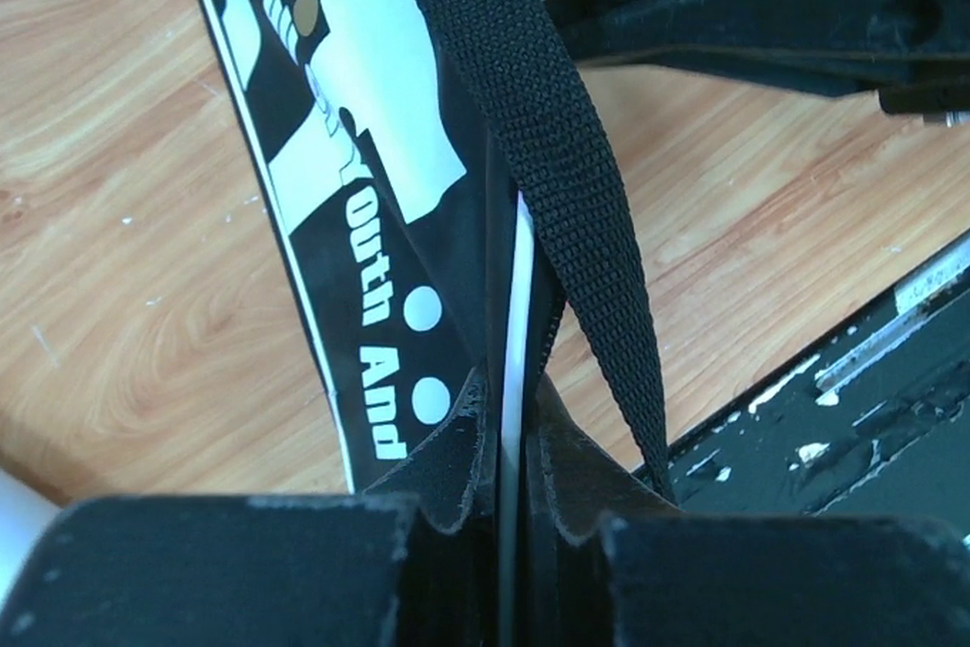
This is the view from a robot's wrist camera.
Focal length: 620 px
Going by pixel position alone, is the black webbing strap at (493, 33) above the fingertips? Yes.
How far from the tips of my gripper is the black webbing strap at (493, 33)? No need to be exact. 3 in.
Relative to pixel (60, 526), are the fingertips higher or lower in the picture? Higher.
